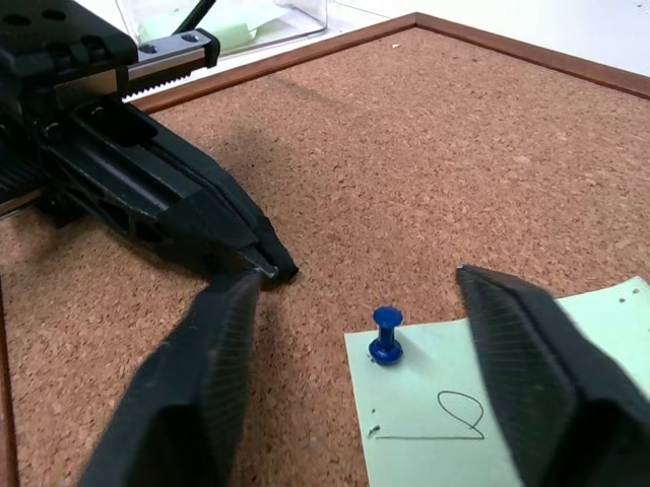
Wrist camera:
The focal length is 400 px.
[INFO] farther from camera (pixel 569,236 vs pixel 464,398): pixel 569,236
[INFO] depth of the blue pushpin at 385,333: 9.2 centimetres
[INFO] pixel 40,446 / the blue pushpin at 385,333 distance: 8.3 centimetres
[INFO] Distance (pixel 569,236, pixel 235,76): 18.6 centimetres
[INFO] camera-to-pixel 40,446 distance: 9.0 centimetres
